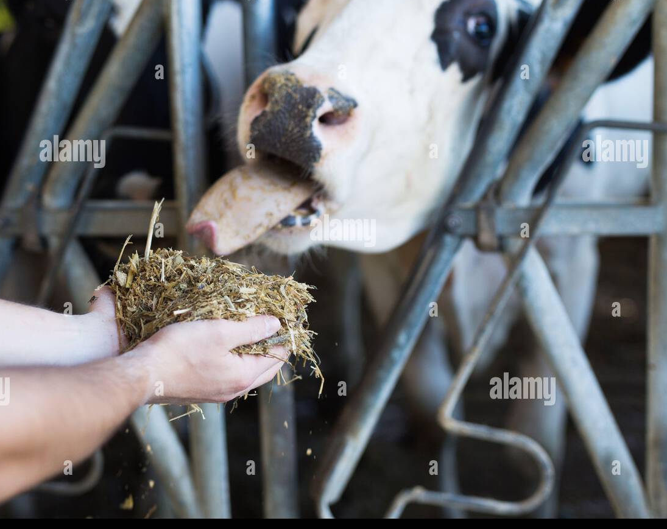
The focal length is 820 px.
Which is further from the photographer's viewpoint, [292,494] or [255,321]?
[292,494]

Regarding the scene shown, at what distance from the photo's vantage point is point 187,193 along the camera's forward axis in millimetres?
1716

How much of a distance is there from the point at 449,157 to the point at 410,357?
1087 millimetres

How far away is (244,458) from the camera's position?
9.68 feet

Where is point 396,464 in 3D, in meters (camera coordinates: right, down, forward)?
(0.23, 0.72, 2.93)

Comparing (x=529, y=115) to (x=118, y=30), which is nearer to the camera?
(x=529, y=115)

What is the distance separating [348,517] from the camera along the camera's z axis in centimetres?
257

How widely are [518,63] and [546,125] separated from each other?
0.44 feet

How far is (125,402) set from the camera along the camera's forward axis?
35.3 inches

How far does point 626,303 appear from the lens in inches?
183

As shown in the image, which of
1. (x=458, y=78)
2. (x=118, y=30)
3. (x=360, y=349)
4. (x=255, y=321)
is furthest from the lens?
(x=360, y=349)

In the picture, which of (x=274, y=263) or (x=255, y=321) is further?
(x=274, y=263)

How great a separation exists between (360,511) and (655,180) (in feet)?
4.94

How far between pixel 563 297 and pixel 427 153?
95cm

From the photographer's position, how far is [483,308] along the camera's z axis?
264 cm

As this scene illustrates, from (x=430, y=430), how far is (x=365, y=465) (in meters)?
0.34

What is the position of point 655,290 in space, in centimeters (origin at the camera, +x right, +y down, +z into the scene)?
(66, 5, 168)

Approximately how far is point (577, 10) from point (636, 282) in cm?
361

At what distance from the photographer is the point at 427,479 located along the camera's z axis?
2.71 m

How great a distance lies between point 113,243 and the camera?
2.37m

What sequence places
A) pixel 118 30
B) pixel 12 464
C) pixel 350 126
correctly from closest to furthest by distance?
pixel 12 464, pixel 350 126, pixel 118 30

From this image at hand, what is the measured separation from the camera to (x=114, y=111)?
1.85 meters

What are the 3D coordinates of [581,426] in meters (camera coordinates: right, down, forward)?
(0.50, 0.33, 1.65)
